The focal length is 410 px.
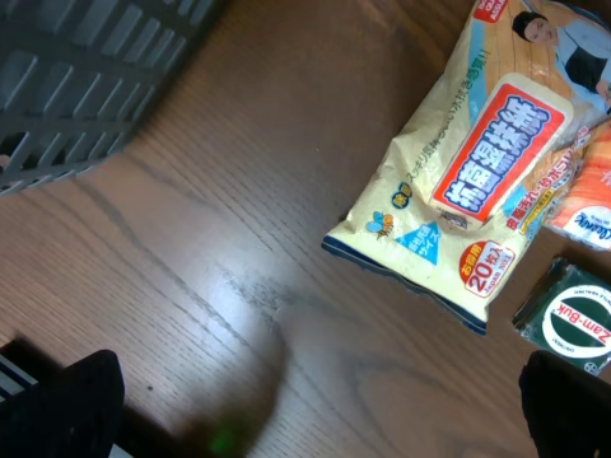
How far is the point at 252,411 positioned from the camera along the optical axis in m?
0.35

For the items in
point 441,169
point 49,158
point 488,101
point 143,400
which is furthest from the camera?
point 143,400

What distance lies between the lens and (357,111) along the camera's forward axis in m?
0.30

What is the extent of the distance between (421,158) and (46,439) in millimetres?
244

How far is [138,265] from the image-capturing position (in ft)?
1.12

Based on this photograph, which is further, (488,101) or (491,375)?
(491,375)

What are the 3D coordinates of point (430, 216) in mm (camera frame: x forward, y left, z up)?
(273, -84, 8)

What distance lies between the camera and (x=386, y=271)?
290 millimetres

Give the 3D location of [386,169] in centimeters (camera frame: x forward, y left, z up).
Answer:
(27.4, -5.4, 3.9)

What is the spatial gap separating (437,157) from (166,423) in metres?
0.32

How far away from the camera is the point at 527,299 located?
1.005ft

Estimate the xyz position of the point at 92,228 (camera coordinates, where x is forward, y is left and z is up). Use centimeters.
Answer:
(34.2, 17.4, 0.1)

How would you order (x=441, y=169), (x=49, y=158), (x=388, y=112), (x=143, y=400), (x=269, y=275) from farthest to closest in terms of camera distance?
(x=143, y=400) > (x=269, y=275) > (x=388, y=112) > (x=441, y=169) > (x=49, y=158)

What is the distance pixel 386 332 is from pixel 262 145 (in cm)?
17.5

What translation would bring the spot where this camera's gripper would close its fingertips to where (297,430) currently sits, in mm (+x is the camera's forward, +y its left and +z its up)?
(257, 9, -139)

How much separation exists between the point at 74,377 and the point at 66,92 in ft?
0.52

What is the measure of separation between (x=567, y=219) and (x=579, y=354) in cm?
10.0

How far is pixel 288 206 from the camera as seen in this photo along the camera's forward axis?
0.32m

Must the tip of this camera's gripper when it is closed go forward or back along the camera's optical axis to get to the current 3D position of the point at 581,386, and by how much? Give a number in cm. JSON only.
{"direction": "back", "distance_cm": 2.3}

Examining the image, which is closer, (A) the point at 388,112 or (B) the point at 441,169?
(B) the point at 441,169

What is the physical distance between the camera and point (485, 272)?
0.28 meters

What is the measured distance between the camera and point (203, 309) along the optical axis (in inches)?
13.49

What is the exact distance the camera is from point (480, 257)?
275 millimetres

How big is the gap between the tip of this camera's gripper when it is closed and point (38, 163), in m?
0.20

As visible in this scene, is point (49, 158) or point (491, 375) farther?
point (491, 375)

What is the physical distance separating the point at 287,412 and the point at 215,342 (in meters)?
0.09

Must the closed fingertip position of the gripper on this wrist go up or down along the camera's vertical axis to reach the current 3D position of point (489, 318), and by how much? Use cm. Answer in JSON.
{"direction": "down", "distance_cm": 3.6}
